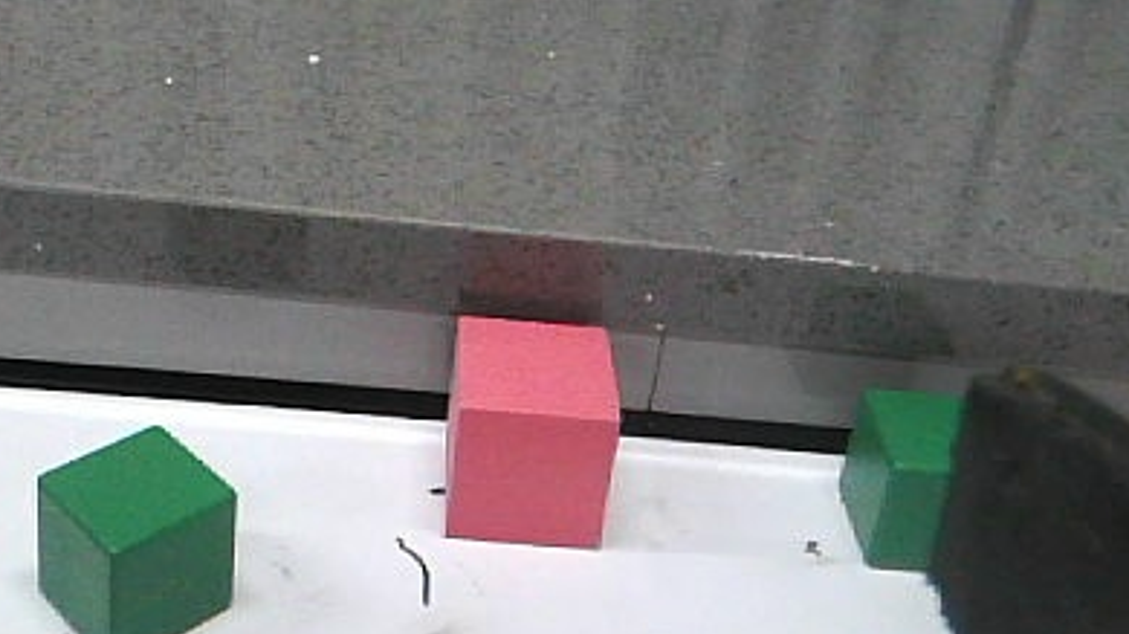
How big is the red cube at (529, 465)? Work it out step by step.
Actual size ≈ 8.0 cm
Opposite edges: (523, 542), (541, 326)
Size in the image = √((541 − 523)² + (542 − 326)²) = 217 px
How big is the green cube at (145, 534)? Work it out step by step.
Actual size ≈ 7.4 cm
Opposite edges: (42, 592), (229, 488)
Size in the image = √((229 − 42)² + (592 − 488)²) = 214 px
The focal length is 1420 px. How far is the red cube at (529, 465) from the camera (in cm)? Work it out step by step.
Distance = focal length × actual size ÷ size in the image = 1420 × 8.0 ÷ 217 = 52.4 cm
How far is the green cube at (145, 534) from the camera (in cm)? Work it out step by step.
Distance = focal length × actual size ÷ size in the image = 1420 × 7.4 ÷ 214 = 49.1 cm
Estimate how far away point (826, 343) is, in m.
0.579
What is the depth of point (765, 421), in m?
0.603
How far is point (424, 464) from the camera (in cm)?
57.0
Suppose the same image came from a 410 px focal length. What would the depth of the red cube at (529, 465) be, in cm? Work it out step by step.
Distance = focal length × actual size ÷ size in the image = 410 × 8.0 ÷ 217 = 15.1 cm
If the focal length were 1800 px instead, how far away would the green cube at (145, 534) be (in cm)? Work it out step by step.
Distance = focal length × actual size ÷ size in the image = 1800 × 7.4 ÷ 214 = 62.2 cm
